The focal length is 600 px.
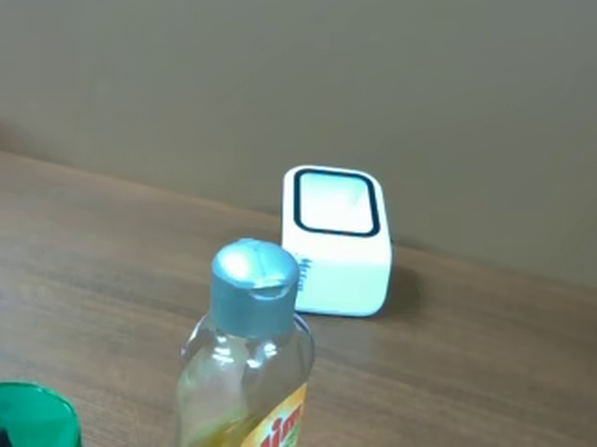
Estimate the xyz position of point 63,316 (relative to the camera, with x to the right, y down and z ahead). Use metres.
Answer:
(-0.174, 0.069, 0.444)

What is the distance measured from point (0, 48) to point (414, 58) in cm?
47.5

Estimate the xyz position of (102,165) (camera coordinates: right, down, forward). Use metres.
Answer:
(-0.233, -0.069, 0.718)

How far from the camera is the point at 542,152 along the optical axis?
55.8 centimetres

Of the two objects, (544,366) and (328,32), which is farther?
(328,32)

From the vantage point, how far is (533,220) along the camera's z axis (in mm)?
585

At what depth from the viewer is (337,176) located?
54.7 cm

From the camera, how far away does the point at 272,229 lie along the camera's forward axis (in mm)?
632

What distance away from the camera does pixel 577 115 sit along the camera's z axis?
21.12 inches

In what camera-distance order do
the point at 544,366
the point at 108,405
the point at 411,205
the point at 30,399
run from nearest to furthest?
the point at 30,399 < the point at 108,405 < the point at 544,366 < the point at 411,205

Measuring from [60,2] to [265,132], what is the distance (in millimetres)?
264

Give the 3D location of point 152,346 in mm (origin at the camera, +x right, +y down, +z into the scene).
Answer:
(-104, 88, 425)

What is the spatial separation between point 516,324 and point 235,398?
14.63 inches

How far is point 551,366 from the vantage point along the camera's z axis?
0.46m

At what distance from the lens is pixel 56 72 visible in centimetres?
68.9

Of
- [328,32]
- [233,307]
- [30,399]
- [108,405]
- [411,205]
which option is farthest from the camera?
[411,205]

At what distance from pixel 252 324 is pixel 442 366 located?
0.28 m

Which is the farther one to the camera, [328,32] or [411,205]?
[411,205]

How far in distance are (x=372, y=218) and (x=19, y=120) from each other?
472 millimetres

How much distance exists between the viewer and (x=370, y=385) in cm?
41.5

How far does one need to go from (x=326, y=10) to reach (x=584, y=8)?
22.5cm

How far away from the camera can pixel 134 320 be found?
1.483ft

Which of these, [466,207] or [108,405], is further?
[466,207]
